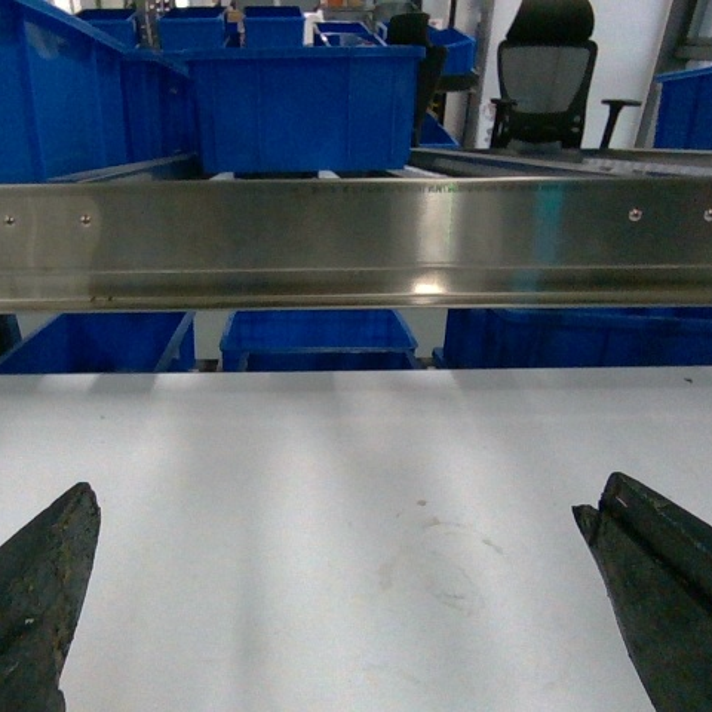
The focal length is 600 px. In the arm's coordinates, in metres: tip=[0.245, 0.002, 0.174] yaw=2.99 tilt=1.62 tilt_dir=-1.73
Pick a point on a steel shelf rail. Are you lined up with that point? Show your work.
Steel shelf rail: at (611, 226)
Going straight down, the gripper lands: below the image
Gap right in the image ≈ 0.232 m
Gap up in the image ≈ 0.375 m
Image right, in the arm's axes = (cos(yaw), sin(yaw)) = (cos(2.99), sin(2.99)) = (-0.989, 0.151)
Image up, in the arm's axes = (-sin(yaw), cos(yaw)) = (-0.151, -0.989)
Move = gap right · image right + gap up · image up = 0.232 · (-0.989, 0.151) + 0.375 · (-0.151, -0.989) = (-0.286, -0.336) m
New position = tip + move = (0.245, 0.002) + (-0.286, -0.336) = (-0.041, -0.334) m
Length of the move = √((-0.286)² + (-0.336)²) = 0.441 m
Lined up (within 0.02 m)? 0.441 ≥ 0.02, so no
